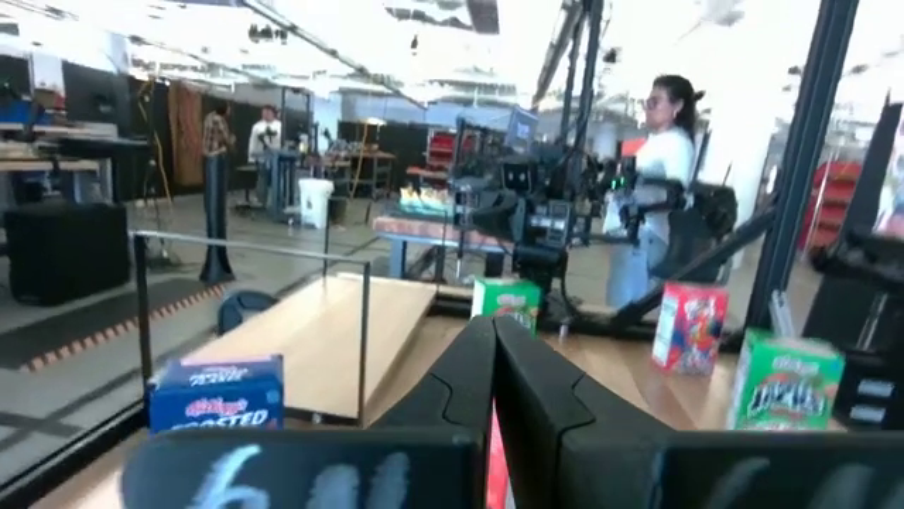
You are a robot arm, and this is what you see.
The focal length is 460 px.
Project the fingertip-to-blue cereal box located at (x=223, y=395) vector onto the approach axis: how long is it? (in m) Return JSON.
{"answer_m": 0.129}
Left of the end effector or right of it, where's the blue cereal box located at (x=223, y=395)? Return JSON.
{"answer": "left"}
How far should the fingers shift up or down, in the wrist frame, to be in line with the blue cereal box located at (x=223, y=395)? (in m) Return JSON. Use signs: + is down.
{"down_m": 0.113}
